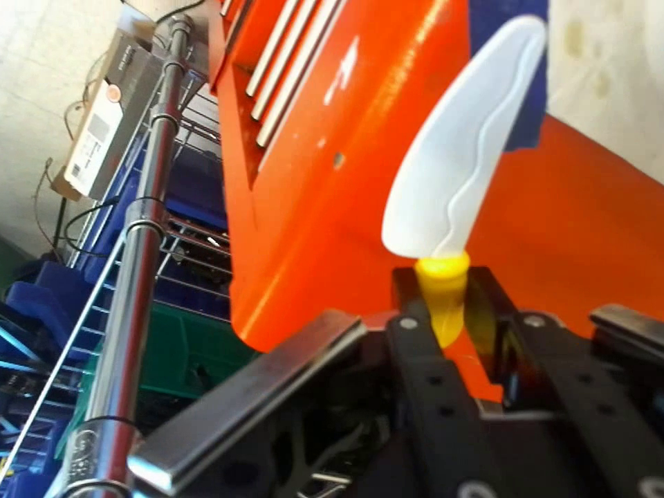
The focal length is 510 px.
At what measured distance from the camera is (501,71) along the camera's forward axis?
121 mm

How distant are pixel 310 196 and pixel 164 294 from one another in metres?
0.345

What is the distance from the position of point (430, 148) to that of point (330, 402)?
0.227 feet

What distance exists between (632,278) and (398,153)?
150mm

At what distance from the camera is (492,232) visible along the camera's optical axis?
0.218 metres

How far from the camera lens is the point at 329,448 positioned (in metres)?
0.117

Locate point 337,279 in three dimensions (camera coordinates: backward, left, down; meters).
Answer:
(-0.218, -0.002, 0.013)

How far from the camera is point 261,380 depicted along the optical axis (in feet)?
0.329

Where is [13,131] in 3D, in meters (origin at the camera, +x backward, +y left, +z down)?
(-1.108, 0.667, -0.248)

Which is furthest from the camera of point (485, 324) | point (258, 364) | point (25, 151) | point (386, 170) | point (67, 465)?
point (25, 151)

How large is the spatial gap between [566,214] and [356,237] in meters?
0.094

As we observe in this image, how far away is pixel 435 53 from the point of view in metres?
0.171

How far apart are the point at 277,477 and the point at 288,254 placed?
0.130m

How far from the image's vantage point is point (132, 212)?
1.347ft

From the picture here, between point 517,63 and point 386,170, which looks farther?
point 386,170

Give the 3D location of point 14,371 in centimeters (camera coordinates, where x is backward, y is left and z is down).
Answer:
(-55.0, 33.0, 12.9)

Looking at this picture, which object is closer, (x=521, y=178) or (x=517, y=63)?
(x=517, y=63)

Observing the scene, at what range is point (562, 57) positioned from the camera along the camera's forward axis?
17.5 cm

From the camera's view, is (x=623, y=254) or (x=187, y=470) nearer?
(x=187, y=470)

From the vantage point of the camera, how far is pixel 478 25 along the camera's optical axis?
16.8 centimetres

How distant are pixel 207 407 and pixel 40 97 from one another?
3.915ft

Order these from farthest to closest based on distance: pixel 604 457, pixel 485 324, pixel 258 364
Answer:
pixel 485 324, pixel 258 364, pixel 604 457

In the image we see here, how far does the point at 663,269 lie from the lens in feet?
0.821
